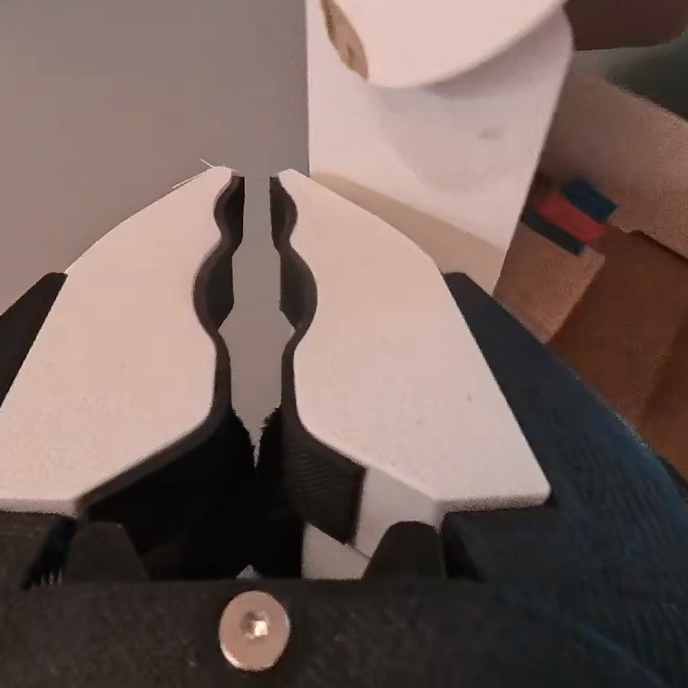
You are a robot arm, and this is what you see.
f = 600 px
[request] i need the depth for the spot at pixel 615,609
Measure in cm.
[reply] About 6.4 centimeters
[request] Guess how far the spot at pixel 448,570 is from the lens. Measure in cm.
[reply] About 6.9 centimeters
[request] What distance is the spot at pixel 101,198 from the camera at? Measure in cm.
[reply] About 22.2 centimeters
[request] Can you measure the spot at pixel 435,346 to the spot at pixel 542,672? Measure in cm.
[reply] About 3.9 centimeters
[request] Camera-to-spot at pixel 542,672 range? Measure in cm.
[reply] About 5.6 centimeters
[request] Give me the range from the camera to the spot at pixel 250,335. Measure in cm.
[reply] About 21.0 centimeters
